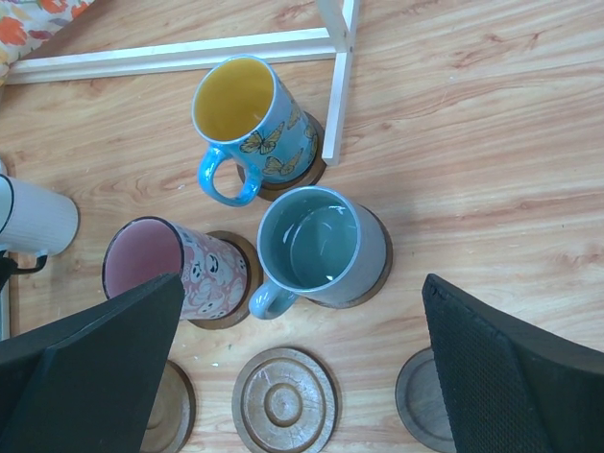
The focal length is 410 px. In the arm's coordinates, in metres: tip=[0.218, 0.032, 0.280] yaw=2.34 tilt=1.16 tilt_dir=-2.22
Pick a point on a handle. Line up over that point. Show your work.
Handle: pixel (271, 301)
Going straight down, the gripper lands at: (399, 318)
Offset right in the image: about -0.096 m
Offset up in the image: about 0.011 m
Image right, in the arm's axes = (cos(yaw), sin(yaw)) = (cos(2.34), sin(2.34)) = (-0.696, 0.718)
Image up, in the arm's axes = (-sin(yaw), cos(yaw)) = (-0.718, -0.696)
Move = offset right * image right + offset up * image up = -0.096 * (-0.696, 0.718) + 0.011 * (-0.718, -0.696) = (0.059, -0.077) m
Goal = tip + move = (0.218, 0.032) + (0.059, -0.077) = (0.277, -0.045) m
Distance to move = sqrt(0.059^2 + (-0.077)^2) = 0.097 m
Lined up to begin with (within 0.02 m)? 0.097 >= 0.02, so no
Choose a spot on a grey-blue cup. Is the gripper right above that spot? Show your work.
Grey-blue cup: pixel (322, 237)
Going straight down, the gripper lands at: (399, 318)
Offset right in the image: about -0.072 m
Offset up in the image: about 0.081 m
Image right, in the arm's axes = (cos(yaw), sin(yaw)) = (cos(2.34), sin(2.34)) = (-0.696, 0.718)
Image up, in the arm's axes = (-sin(yaw), cos(yaw)) = (-0.718, -0.696)
Move = offset right * image right + offset up * image up = -0.072 * (-0.696, 0.718) + 0.081 * (-0.718, -0.696) = (-0.008, -0.108) m
Goal = tip + move = (0.218, 0.032) + (-0.008, -0.108) = (0.210, -0.076) m
Distance to move = sqrt((-0.008)^2 + (-0.108)^2) = 0.108 m
Lined up (within 0.02 m)? 0.108 >= 0.02, so no
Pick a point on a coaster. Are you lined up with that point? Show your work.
Coaster: pixel (285, 397)
Going straight down, the gripper lands at: (399, 318)
Offset right in the image: about -0.115 m
Offset up in the image: about -0.076 m
Image right, in the arm's axes = (cos(yaw), sin(yaw)) = (cos(2.34), sin(2.34)) = (-0.696, 0.718)
Image up, in the arm's axes = (-sin(yaw), cos(yaw)) = (-0.718, -0.696)
Move = offset right * image right + offset up * image up = -0.115 * (-0.696, 0.718) + (-0.076) * (-0.718, -0.696) = (0.135, -0.030) m
Goal = tip + move = (0.218, 0.032) + (0.135, -0.030) = (0.353, 0.002) m
Distance to move = sqrt(0.135^2 + (-0.030)^2) = 0.138 m
Lined up (within 0.02 m)? 0.138 >= 0.02, so no
